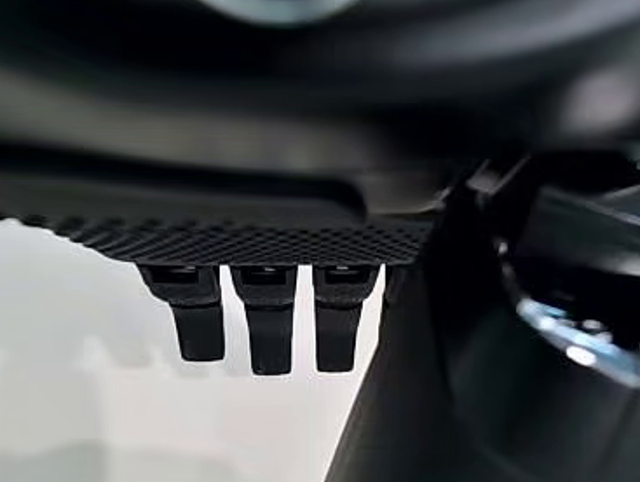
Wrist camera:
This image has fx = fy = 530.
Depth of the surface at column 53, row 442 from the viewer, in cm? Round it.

I'd say 21 centimetres.

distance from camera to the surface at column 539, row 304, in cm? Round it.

Maybe 6 centimetres.

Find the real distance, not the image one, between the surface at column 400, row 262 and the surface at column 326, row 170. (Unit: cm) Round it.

About 4 centimetres.

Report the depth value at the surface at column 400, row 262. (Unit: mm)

That's 96 millimetres.

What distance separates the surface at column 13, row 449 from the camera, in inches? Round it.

I'd say 8 inches.

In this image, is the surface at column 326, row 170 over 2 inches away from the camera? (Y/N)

Y

